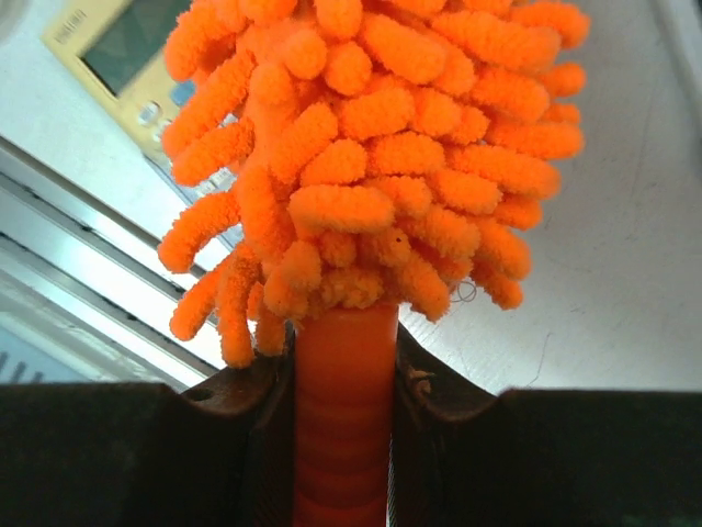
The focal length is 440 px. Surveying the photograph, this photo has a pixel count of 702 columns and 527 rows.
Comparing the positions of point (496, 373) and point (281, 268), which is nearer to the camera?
point (281, 268)

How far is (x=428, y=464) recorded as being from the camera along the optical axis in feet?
0.202

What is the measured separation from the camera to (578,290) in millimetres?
224

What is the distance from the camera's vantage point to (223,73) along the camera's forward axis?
0.262ft

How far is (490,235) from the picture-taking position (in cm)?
9.0

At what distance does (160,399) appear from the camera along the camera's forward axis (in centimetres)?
3.6

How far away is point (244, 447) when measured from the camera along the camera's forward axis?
0.202 ft

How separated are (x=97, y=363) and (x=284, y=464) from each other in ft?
0.658

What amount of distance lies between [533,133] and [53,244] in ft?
0.777

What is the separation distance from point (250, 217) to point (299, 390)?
0.134 ft

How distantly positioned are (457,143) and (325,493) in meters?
0.082

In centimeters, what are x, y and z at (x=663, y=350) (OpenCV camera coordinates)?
(16.8, 4.4, 23.1)

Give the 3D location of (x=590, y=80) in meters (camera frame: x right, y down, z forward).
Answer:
(0.111, -0.086, 0.198)

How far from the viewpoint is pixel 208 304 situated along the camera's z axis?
0.089 m

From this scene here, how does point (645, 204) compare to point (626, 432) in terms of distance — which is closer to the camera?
point (626, 432)

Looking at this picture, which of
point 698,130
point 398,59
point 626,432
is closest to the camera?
point 626,432

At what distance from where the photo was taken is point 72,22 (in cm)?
18.4

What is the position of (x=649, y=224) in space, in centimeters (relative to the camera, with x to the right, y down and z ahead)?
(14.9, -2.2, 21.4)

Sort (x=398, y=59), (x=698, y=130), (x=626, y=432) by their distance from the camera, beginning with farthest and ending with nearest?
(x=698, y=130) > (x=398, y=59) > (x=626, y=432)

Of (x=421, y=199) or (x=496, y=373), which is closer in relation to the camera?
(x=421, y=199)

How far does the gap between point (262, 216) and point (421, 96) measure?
3.6cm

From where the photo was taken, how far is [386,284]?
87 millimetres

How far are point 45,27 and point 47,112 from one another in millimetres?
40
